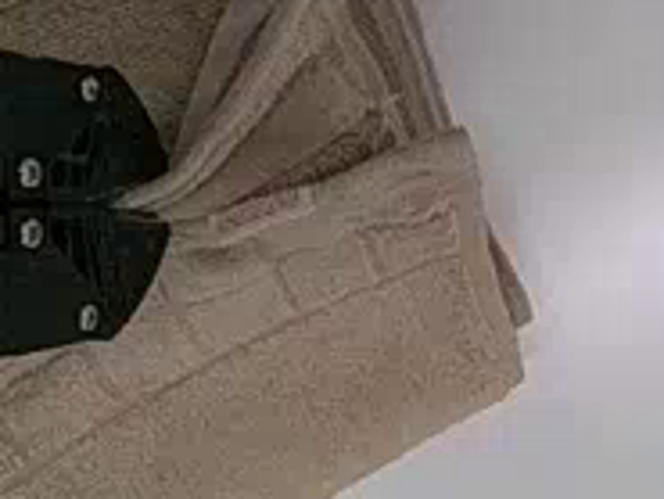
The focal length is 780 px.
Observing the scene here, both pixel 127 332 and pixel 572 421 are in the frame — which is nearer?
pixel 127 332

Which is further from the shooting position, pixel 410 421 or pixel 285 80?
pixel 410 421

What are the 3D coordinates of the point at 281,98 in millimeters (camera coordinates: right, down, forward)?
(-15, -48, 248)

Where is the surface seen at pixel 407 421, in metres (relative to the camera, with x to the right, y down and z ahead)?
(0.030, 0.066, 0.301)

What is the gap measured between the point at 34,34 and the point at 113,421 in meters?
0.122

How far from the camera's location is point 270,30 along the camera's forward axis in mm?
231

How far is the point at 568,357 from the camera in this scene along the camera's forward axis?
349 millimetres

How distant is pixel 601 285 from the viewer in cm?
34.2

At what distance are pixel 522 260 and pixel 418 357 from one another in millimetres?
69

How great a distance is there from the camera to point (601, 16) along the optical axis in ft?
0.985

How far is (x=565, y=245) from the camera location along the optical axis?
0.330 meters

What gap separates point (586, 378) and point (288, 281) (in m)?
0.169

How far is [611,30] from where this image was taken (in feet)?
0.996

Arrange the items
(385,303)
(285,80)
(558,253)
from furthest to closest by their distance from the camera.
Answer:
(558,253) > (385,303) > (285,80)

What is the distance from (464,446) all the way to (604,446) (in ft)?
0.259

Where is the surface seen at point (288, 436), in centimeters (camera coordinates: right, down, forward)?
(-1.4, 6.6, 28.4)

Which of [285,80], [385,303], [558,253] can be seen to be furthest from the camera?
[558,253]

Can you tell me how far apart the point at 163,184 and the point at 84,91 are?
53 millimetres

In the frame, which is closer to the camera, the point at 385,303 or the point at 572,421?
the point at 385,303

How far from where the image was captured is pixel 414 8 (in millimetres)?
274

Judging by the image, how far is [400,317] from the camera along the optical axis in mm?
283

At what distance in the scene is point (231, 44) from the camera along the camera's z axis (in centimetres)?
23.8
